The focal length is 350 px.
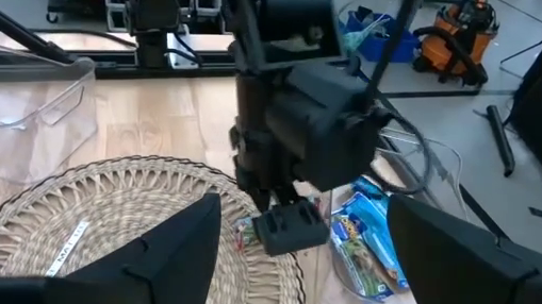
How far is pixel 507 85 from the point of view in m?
2.84

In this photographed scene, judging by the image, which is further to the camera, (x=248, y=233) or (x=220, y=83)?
(x=220, y=83)

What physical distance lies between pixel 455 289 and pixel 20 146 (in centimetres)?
49.5

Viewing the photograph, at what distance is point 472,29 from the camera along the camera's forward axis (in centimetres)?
243.0

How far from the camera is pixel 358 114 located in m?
0.21

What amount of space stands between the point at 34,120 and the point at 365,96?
0.39 metres

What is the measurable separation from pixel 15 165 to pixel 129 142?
140 millimetres

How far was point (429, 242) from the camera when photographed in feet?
0.27

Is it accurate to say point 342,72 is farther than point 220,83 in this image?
No

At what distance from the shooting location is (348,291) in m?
0.40

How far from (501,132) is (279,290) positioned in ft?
7.83

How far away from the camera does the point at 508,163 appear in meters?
2.03

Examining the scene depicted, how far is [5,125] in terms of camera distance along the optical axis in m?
0.40

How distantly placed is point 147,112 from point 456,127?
223.4 centimetres

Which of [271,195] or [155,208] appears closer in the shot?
[271,195]

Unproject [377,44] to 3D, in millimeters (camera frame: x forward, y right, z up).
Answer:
(2662, 831, 845)

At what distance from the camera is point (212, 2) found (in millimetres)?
2056

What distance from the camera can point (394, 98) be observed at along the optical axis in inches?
93.97

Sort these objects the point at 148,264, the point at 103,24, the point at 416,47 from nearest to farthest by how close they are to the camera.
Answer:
the point at 148,264 < the point at 103,24 < the point at 416,47

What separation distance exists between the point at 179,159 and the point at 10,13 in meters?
2.53

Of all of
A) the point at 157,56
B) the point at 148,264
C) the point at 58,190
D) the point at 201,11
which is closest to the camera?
the point at 148,264

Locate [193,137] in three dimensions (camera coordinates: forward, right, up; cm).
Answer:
(53.6, -12.1, 2.3)

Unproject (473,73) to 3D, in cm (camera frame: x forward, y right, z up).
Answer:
(260.8, 155.5, 60.2)
